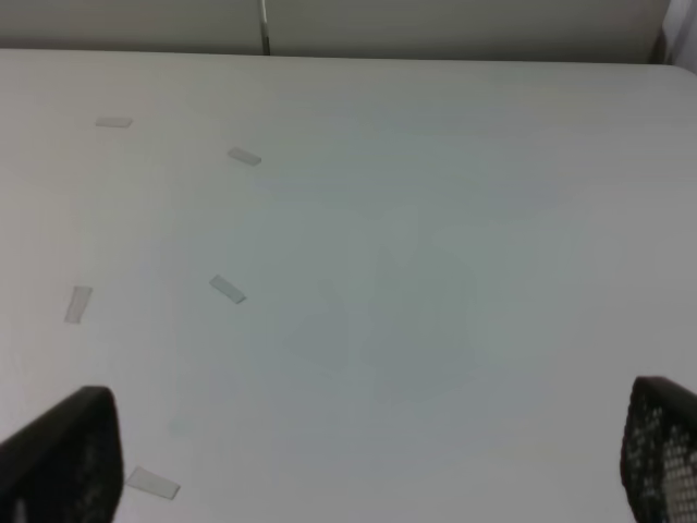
Input: Please tell me the depth of the point at (x=4, y=323) as seen from the camera. Measure in cm.
Output: About 44.5 centimetres.
Input: Please tell me the depth of the point at (x=71, y=359) as seen from the camera. Measure in cm.
Output: About 42.3 centimetres.
Input: Please tell me the depth of the point at (x=367, y=312) as seen from the camera. Measure in cm.
Output: About 44.3 centimetres.
Input: Please tell me the depth of the point at (x=487, y=380) as seen from the camera. Measure in cm.
Output: About 39.9 centimetres.
